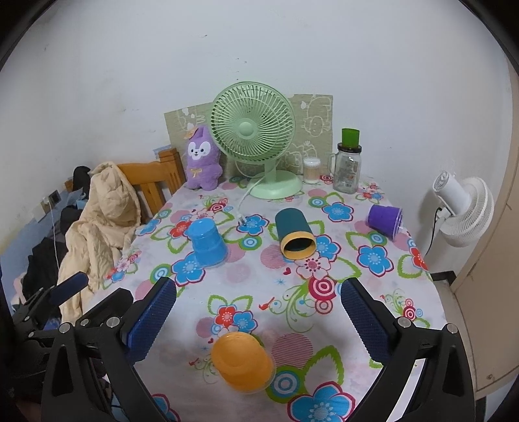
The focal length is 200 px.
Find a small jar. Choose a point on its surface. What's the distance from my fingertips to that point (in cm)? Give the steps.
Where the fingertips would meet: at (259, 277), depth ≈ 12.9 cm
Small jar: at (311, 170), depth ≈ 59.7 cm
Forward = object depth - fingertip depth = 59.7 - 12.9 = 46.8 cm
Right of the fingertips ≈ 16.9 cm
Down from the fingertips ≈ -19.9 cm
Straight-line distance = √(forward² + right² + down²) = √(46.8² + 16.9² + (-19.9)²) = 53.6 cm
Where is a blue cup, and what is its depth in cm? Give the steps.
Position in the image: (207, 243)
Edges: (195, 220), (216, 264)
Apparent span = √((216 - 195)² + (264 - 220)²) = 49 px
Real span ≈ 9.3 cm
Distance from the camera = focal length × real span / apparent span = 200 × 9.3 / 49 = 38.0 cm
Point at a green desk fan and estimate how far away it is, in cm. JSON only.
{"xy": [256, 136], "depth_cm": 42.7}
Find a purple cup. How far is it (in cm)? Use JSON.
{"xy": [384, 217], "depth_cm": 36.7}
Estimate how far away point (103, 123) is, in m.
0.636
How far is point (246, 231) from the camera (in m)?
0.461
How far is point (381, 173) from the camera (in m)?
0.625
